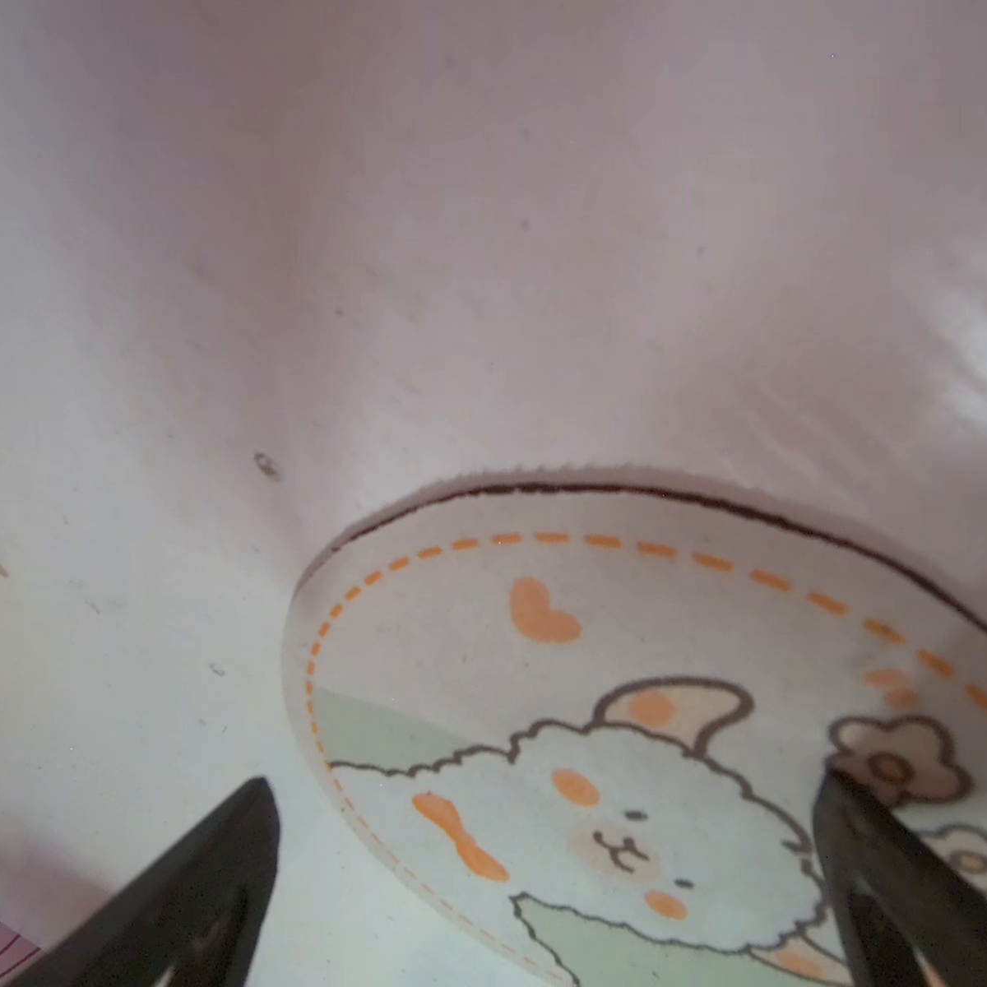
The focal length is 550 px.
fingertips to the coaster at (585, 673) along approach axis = 14 mm
